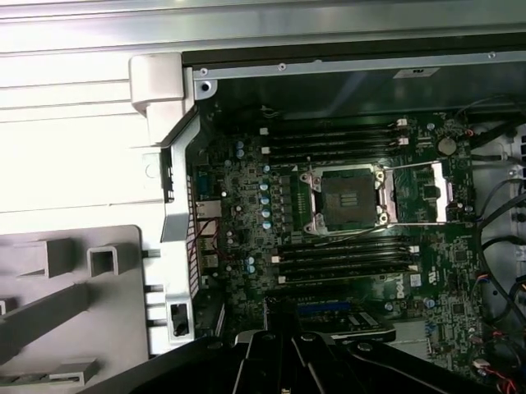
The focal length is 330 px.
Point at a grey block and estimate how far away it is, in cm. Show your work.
Pixel: (55, 252)
Opposite edges: (42, 240), (46, 277)
Apparent size = √((46 - 42)² + (277 - 240)²) = 37 px
Actual size ≈ 3.7 cm
Distance = focal length · actual size / apparent size = 330 · 3.7 / 37 = 33.0 cm
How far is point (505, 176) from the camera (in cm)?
37.6
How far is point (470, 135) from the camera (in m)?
0.346
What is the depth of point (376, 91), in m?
0.282
